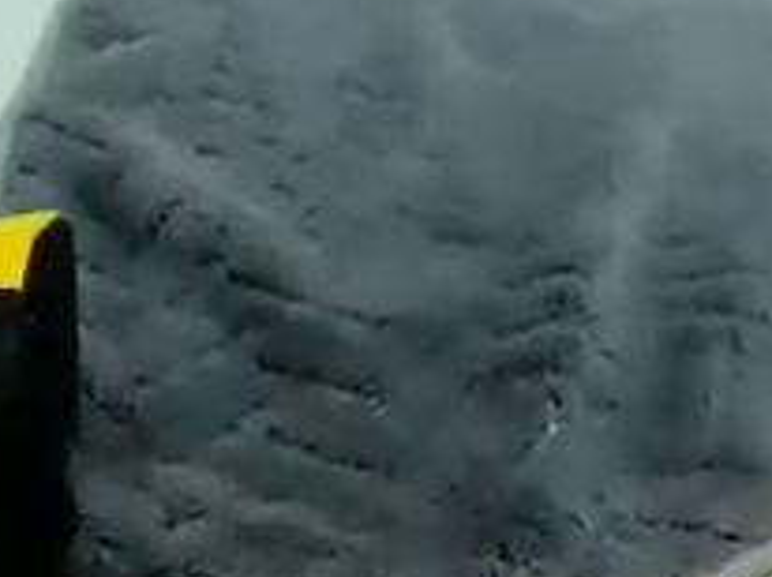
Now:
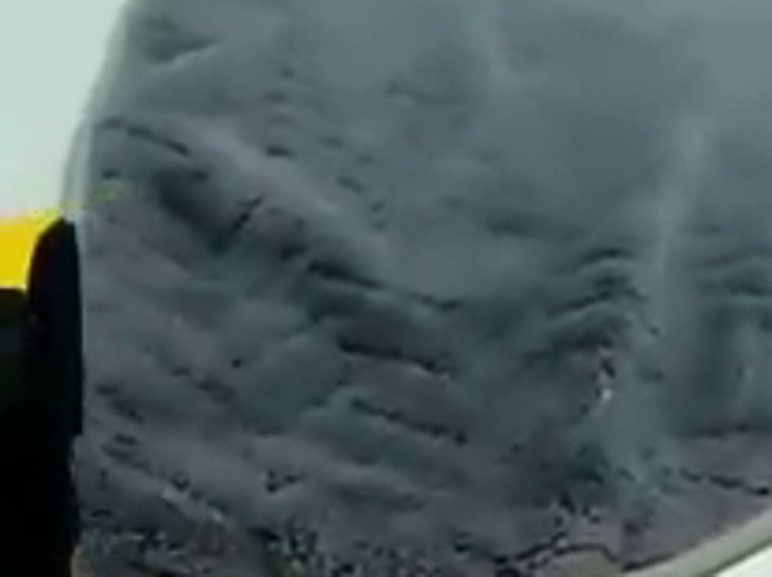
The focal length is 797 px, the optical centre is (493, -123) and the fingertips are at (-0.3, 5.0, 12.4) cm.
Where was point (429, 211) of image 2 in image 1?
[368, 216]
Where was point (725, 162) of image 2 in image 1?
[689, 162]
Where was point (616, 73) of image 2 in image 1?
[574, 70]
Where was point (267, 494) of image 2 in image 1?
[163, 532]
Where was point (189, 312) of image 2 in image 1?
[97, 323]
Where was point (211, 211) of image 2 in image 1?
[127, 213]
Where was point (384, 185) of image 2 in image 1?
[320, 188]
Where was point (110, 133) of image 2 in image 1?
[31, 127]
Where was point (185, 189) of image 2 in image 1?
[102, 188]
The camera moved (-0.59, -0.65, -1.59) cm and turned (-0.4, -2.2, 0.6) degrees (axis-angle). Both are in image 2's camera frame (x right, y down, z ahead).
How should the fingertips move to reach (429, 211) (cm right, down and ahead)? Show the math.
Same point in image 1: (368, 216)
Lens distortion: too large to triangulate
Estimated depth ~ 18.5 cm
Right of the camera ~ -1.6 cm
Down from the camera ~ 8.3 cm
From the fingertips = (right, down, depth) - fingertips = (-1.6, 8.3, 18.5) - (-0.3, 5.0, 12.4) = (-1.3, 3.3, 6.1) cm
Is that point where the fingertips would close? no
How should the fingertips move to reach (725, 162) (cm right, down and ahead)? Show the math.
Same point in image 1: (689, 162)
Lens distortion: too large to triangulate
Estimated depth ~ 22.4 cm
Right of the camera ~ 7.0 cm
Down from the camera ~ 8.7 cm
From the fingertips = (right, down, depth) - fingertips = (7.0, 8.7, 22.4) - (-0.3, 5.0, 12.4) = (7.3, 3.7, 10.0) cm
Is that point where the fingertips would close? no
